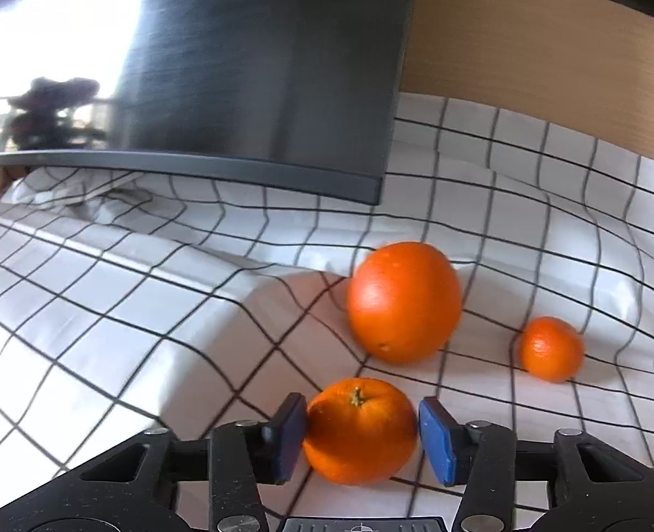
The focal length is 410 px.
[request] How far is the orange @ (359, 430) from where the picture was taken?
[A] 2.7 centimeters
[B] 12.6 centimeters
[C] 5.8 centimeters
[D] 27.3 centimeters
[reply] B
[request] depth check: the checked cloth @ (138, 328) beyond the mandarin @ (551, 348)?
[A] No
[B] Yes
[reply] A
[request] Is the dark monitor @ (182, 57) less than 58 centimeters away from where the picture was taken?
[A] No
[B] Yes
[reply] B
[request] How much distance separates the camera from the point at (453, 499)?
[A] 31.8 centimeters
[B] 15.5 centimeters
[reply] B
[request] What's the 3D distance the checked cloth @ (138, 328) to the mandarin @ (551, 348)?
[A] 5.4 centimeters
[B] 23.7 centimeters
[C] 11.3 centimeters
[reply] B
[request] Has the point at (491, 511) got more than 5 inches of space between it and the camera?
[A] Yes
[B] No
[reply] B
